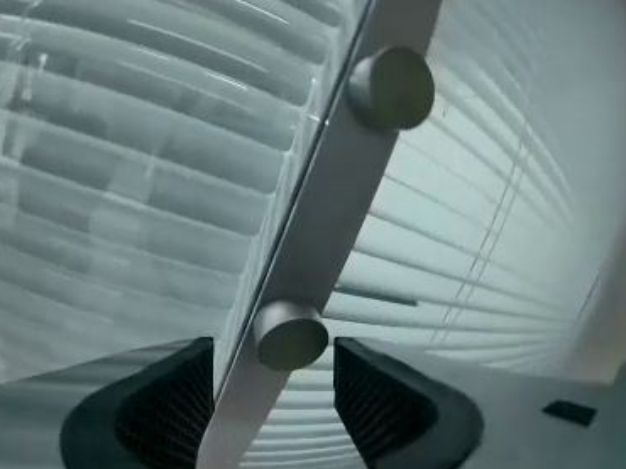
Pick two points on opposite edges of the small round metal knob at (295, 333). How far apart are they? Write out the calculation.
Real size ≈ 2.7 cm
Opposite edges: (257, 341), (325, 327)
Size in the image = √((325 - 257)² + (341 - 327)²) = 69 px
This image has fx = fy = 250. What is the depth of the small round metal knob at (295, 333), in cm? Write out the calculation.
Distance = focal length · real size / size in the image = 250 · 2.7 / 69 = 9.8 cm
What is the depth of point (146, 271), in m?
0.122
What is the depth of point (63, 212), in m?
0.103
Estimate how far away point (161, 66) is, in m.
0.100
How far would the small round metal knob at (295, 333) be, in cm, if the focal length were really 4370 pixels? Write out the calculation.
Distance = focal length · real size / size in the image = 4370 · 2.7 / 69 = 171.0 cm
